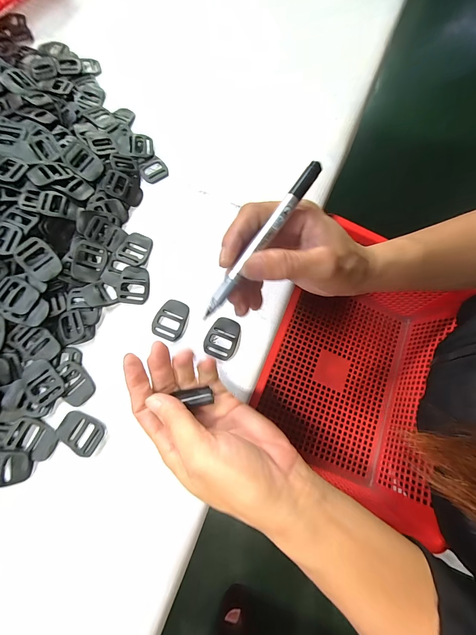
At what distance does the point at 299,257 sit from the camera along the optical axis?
182 millimetres

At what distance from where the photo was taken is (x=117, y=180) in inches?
12.01

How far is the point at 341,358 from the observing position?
41.9 centimetres

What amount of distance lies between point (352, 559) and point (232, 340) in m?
0.173

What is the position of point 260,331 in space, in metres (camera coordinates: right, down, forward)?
(0.022, 0.013, 0.279)

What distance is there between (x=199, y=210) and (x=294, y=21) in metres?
0.635

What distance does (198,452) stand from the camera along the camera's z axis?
0.543 feet

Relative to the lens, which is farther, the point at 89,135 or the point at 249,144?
the point at 249,144

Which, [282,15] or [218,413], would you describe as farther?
[282,15]

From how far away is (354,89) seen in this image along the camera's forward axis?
905 millimetres

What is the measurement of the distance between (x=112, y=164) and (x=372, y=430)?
0.455m

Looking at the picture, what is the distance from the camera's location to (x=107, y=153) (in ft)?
1.073

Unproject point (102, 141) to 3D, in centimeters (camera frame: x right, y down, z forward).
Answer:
(-15.2, -19.7, 32.7)

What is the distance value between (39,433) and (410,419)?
0.402 m

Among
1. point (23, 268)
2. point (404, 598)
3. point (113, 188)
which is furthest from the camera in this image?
point (113, 188)

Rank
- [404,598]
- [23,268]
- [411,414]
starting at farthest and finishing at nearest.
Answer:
[411,414], [23,268], [404,598]

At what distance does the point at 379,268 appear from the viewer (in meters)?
0.224

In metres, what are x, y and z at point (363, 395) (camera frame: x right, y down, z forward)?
(0.176, 0.109, 0.410)

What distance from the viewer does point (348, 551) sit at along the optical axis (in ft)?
0.563

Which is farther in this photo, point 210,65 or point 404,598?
point 210,65

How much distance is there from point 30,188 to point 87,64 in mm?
225

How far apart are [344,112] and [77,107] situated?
0.925 meters

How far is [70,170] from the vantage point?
298 mm
